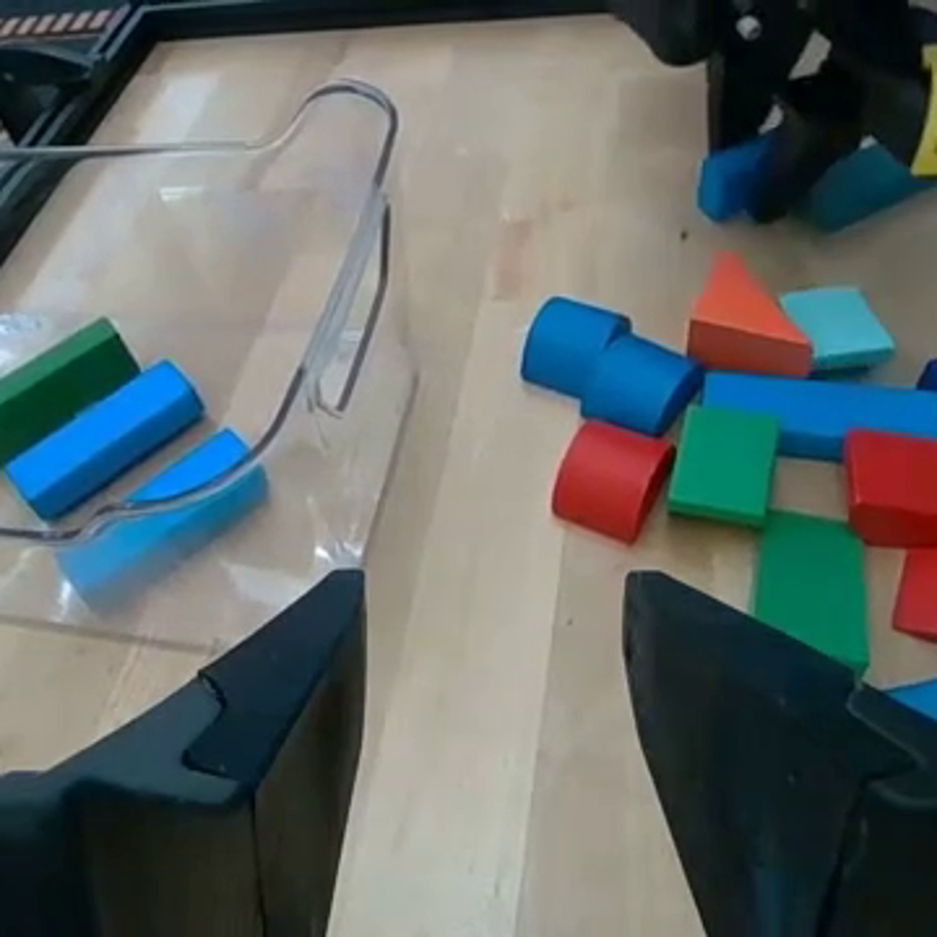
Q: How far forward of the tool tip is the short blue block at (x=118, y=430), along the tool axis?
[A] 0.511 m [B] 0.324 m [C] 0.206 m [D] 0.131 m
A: [C] 0.206 m
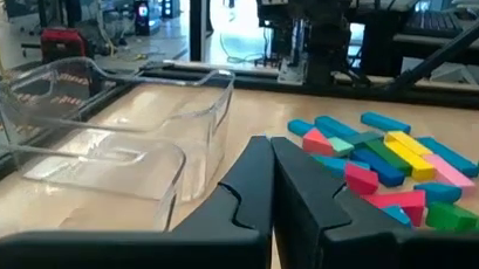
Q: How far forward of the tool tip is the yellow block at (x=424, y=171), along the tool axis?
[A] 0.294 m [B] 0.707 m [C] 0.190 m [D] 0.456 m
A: [A] 0.294 m
